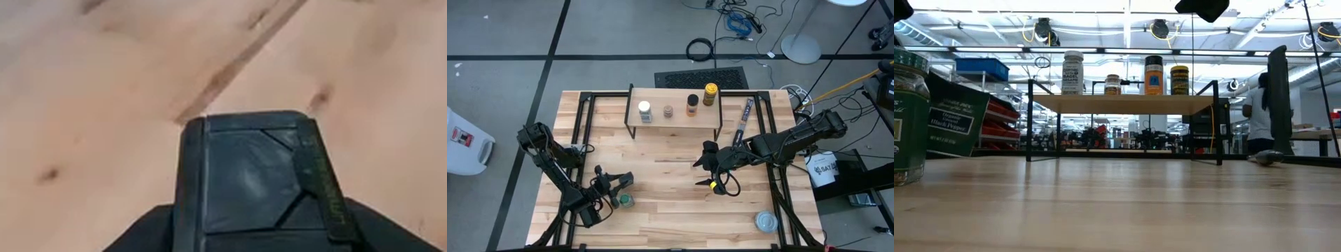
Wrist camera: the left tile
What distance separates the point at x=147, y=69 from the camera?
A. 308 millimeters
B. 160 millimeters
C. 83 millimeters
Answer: A
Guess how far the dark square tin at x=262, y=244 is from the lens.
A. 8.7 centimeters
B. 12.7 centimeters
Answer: A
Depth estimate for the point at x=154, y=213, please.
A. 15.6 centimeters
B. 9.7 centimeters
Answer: B
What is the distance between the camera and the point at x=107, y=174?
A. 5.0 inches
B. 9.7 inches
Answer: B
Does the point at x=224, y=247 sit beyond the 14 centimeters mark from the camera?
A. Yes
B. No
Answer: B
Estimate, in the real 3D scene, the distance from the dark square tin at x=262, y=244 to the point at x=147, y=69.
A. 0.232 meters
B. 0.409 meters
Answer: A
